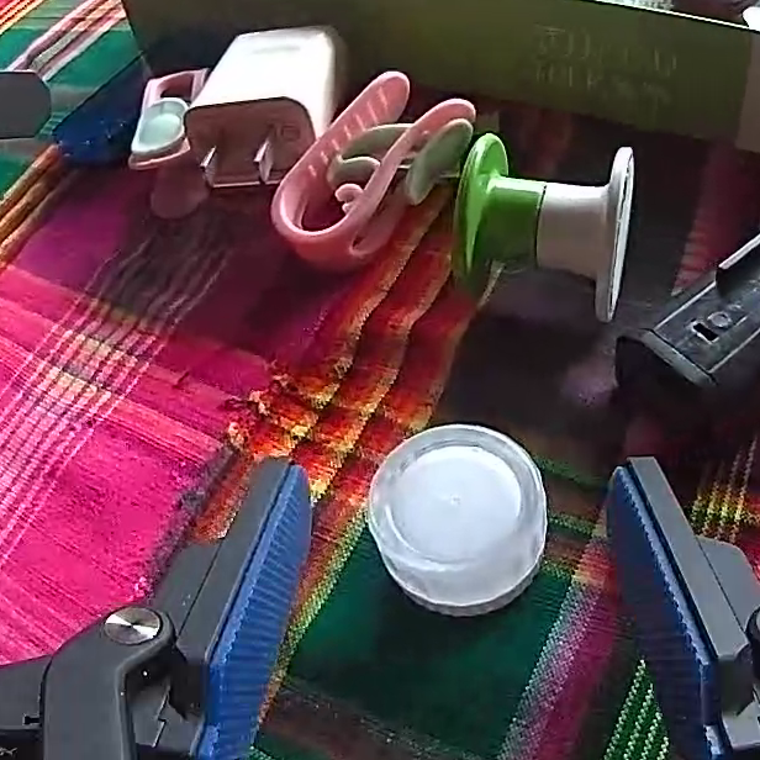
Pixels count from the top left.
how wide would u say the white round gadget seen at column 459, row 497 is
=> approximately 27mm
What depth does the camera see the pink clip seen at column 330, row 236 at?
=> approximately 154mm
